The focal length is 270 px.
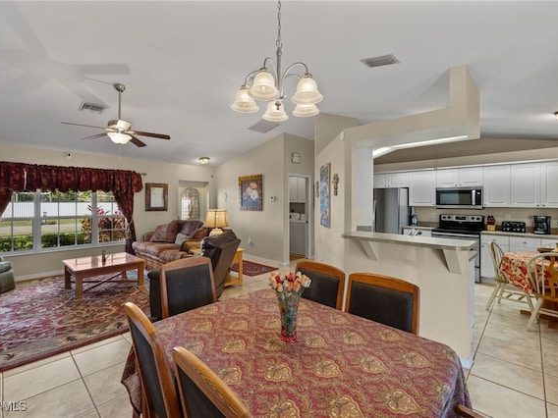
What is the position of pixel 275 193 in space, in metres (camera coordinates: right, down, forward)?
(-0.08, -0.33, 5.88)

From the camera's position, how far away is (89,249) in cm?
551

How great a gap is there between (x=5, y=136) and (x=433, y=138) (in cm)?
625

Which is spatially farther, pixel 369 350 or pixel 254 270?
pixel 254 270

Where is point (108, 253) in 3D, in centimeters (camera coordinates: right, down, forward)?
(-365, 96, 573)

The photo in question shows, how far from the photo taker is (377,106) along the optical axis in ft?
12.3

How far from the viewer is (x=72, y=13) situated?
2.08 meters

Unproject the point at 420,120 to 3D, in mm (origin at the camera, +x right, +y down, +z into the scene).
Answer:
(1452, -910, 2817)

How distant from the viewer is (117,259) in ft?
14.5

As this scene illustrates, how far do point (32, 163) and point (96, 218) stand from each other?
57.5 inches

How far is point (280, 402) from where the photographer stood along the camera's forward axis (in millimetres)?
921

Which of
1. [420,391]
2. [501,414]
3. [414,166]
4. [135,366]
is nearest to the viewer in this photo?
[420,391]

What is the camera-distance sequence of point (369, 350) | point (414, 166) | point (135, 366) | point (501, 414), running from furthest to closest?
point (414, 166) → point (501, 414) → point (135, 366) → point (369, 350)

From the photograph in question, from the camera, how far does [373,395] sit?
958 mm

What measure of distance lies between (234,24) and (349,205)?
2.34m

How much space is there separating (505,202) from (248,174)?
4978 mm

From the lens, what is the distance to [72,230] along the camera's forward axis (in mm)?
5399

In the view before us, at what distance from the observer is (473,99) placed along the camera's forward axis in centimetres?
268

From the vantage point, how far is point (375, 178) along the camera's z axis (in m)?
6.08

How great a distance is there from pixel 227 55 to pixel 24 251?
517 cm

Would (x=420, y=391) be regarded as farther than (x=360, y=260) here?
No

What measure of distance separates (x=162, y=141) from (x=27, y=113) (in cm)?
202

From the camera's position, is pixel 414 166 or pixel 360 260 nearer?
pixel 360 260
